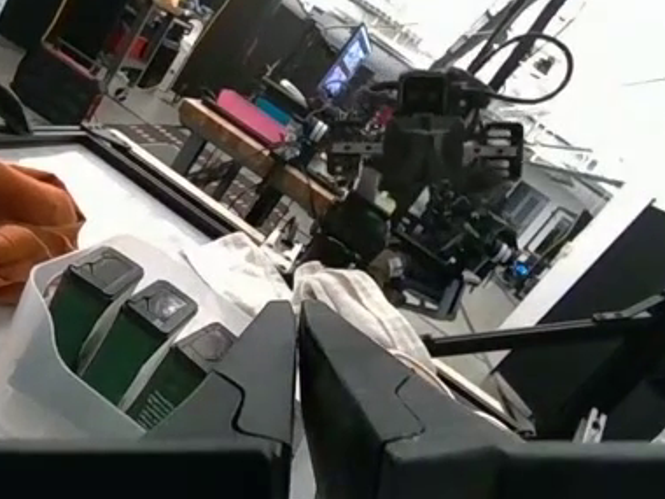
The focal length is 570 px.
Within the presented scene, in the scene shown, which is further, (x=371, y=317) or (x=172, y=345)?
(x=371, y=317)

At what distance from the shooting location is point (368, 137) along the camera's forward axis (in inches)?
22.99

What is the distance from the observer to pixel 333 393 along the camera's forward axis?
78mm

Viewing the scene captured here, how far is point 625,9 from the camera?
404.3 centimetres

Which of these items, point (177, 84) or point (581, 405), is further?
point (177, 84)

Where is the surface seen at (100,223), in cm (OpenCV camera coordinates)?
(-24.5, -2.7, 57.0)

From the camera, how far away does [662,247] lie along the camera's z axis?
369.7 centimetres

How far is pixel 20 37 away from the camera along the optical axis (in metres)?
3.669

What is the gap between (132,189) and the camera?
0.709m

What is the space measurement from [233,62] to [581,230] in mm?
3024

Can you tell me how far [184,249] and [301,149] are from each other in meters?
1.285

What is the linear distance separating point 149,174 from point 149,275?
17.33 inches

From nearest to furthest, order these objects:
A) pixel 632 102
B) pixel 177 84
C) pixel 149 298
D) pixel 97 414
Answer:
pixel 97 414 → pixel 149 298 → pixel 632 102 → pixel 177 84

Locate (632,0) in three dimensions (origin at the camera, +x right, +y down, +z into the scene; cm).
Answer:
(196.3, -165.0, 400.4)

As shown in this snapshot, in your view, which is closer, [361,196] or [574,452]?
[574,452]

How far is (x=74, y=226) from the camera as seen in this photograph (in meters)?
0.424

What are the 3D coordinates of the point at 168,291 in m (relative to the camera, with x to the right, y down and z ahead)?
(-0.099, 0.026, 0.334)

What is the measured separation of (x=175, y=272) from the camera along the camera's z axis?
0.386m

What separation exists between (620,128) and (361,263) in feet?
13.678

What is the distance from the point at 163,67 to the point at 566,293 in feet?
12.145

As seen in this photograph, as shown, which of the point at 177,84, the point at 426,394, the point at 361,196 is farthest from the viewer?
the point at 177,84

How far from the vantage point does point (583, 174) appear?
174.42 inches

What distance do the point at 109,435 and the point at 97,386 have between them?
3.6 centimetres
